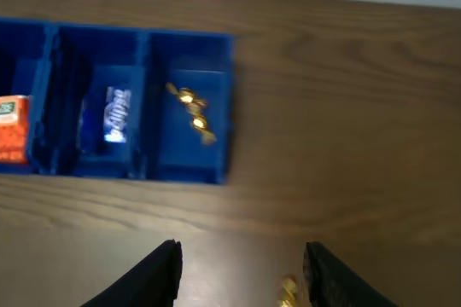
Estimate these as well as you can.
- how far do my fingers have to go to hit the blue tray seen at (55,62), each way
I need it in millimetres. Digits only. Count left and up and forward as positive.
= +211, +21, +235
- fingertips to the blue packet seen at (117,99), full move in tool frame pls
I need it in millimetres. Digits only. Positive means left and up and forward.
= +164, -28, +261
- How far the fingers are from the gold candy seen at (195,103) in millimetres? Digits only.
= 300
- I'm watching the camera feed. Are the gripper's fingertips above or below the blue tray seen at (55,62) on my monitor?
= Below.
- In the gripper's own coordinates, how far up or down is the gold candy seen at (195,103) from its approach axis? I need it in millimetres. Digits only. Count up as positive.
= -41
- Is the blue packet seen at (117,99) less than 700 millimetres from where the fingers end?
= Yes.
